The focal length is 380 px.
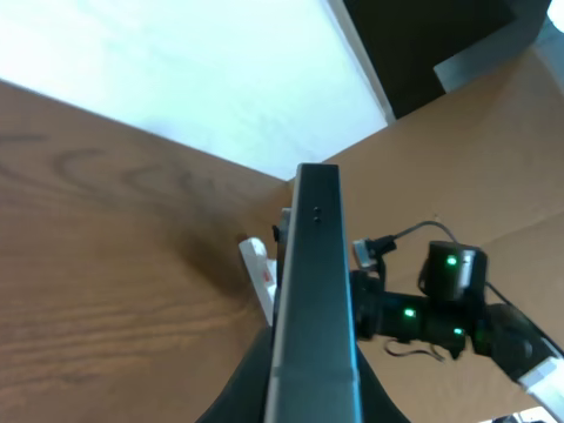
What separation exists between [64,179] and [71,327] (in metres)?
0.181

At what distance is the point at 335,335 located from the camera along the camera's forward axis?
7.0 cm

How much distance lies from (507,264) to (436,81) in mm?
546

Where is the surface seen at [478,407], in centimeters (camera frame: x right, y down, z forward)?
(49.7, 49.5, 92.6)

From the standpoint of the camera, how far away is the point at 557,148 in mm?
892

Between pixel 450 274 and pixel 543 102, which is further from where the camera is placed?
pixel 543 102

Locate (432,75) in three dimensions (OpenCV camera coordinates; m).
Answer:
(0.439, -0.394, 1.081)

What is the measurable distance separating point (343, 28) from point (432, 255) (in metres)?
0.403

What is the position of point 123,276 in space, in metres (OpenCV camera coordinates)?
(-0.196, 0.081, 0.486)

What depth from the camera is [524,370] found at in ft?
1.295

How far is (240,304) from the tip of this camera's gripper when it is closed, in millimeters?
607

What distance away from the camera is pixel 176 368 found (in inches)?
19.39

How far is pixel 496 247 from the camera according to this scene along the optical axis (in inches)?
37.02

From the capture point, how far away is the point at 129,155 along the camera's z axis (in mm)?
604

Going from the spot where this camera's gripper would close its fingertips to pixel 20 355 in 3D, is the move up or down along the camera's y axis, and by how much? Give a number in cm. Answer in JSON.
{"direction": "down", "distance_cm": 9.3}

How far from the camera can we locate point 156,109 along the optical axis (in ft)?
2.052

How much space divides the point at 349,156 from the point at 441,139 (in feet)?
0.864

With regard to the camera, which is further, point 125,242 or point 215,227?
point 215,227

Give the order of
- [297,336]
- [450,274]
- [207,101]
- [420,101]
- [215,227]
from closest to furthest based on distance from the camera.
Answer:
[297,336] → [450,274] → [207,101] → [215,227] → [420,101]

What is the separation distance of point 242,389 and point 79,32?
0.493 metres

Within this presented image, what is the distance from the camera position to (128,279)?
1.613 ft

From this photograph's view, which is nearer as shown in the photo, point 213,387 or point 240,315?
point 213,387

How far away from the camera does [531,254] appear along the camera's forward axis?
0.903m

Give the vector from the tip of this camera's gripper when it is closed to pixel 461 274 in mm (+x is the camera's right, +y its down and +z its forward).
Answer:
(201, 38, 330)

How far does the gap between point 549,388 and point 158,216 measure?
0.551 m

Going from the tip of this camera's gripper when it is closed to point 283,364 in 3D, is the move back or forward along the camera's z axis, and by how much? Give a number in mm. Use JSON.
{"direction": "back", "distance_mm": 30}

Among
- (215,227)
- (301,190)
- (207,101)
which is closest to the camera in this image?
(301,190)
